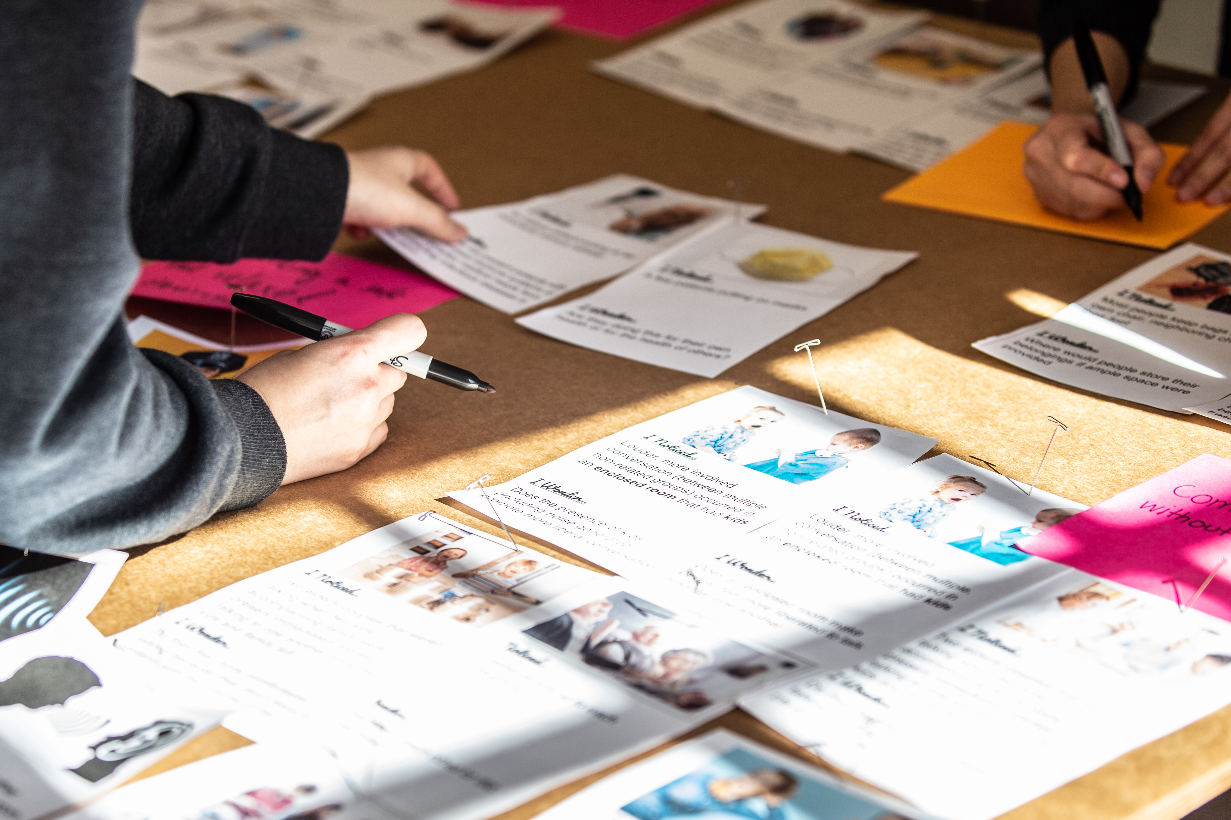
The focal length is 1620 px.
1. For this image, determine the depth of the bright pink construction paper located at (299,285).
Options: 147 centimeters | 89 centimeters
89 centimeters
2. The black pen located at (332,330) vs the white paper with text located at (716,298): which is larger in real life?
Options: the white paper with text | the black pen
the white paper with text
